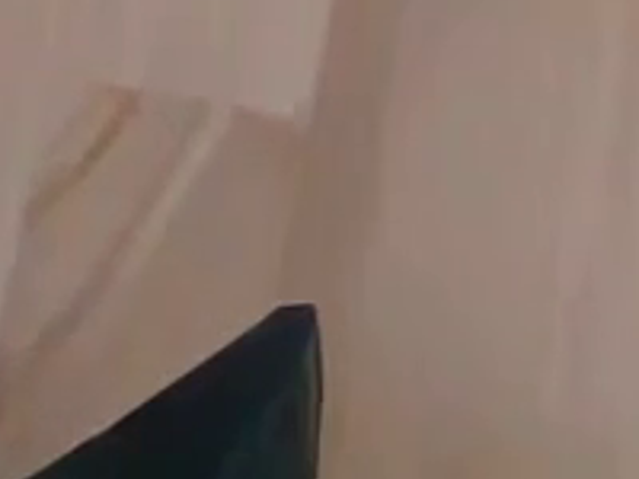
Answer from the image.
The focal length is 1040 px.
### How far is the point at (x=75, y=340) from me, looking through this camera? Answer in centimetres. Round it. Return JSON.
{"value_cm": 19}

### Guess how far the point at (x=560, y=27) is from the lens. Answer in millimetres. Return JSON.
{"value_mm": 197}

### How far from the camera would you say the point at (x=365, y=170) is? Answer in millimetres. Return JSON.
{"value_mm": 193}

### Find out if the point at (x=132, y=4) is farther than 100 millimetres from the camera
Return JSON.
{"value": true}

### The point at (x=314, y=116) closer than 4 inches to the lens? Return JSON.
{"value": false}

